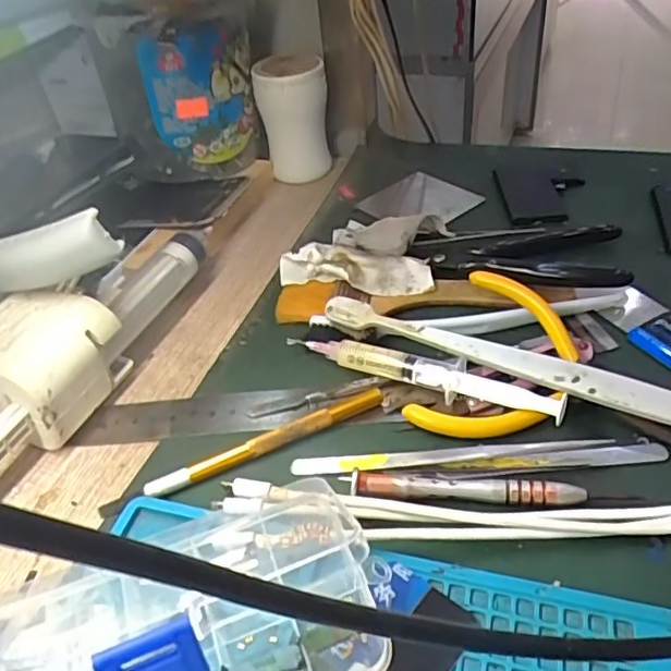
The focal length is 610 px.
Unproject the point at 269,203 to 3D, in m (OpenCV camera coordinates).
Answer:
(-0.051, -0.102, 0.471)

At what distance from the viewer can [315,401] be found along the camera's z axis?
30.3cm

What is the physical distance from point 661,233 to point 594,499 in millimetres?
202

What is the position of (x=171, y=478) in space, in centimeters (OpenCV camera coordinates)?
(-7.2, 6.3, 26.8)

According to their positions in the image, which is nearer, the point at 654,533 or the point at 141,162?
the point at 654,533

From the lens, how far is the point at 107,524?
0.866ft

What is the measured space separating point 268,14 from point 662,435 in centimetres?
41.3

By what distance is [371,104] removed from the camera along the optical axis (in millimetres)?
494

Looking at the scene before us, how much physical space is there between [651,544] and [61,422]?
0.26 metres

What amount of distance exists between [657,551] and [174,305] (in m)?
0.29

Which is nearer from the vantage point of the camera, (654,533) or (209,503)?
(654,533)

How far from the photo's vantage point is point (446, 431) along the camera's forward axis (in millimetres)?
275

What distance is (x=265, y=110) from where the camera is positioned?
45.6 centimetres

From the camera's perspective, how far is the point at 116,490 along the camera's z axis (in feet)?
0.92

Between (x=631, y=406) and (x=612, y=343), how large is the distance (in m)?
0.06

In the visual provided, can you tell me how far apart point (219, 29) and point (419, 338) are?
0.859 feet

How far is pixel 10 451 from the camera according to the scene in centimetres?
27.2

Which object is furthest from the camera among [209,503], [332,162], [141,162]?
[332,162]

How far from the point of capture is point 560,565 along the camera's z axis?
226mm

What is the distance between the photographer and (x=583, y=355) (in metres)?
0.30

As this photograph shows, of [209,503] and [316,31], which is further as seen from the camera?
[316,31]

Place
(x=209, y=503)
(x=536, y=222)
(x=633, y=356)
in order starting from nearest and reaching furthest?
1. (x=209, y=503)
2. (x=633, y=356)
3. (x=536, y=222)

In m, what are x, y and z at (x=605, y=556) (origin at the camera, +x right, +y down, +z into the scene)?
(0.101, 0.082, 0.228)
